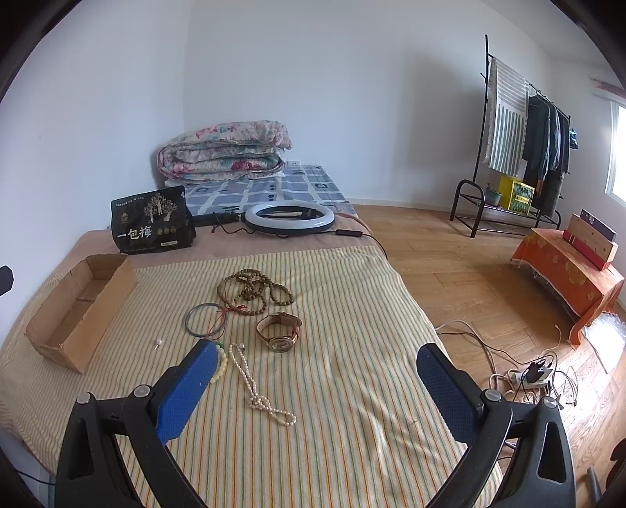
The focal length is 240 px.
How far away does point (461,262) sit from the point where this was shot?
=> 119.7 centimetres
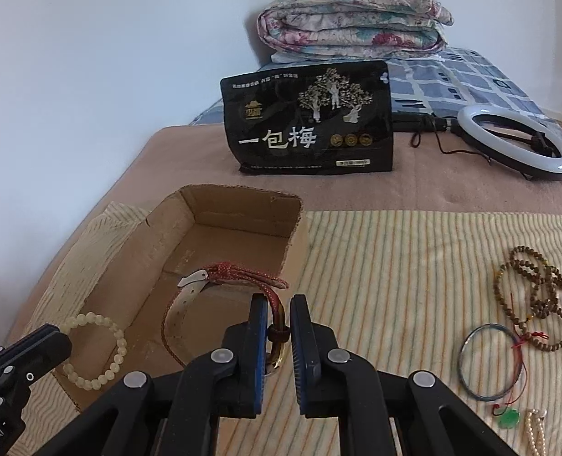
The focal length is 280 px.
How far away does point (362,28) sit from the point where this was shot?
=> 81.9 centimetres
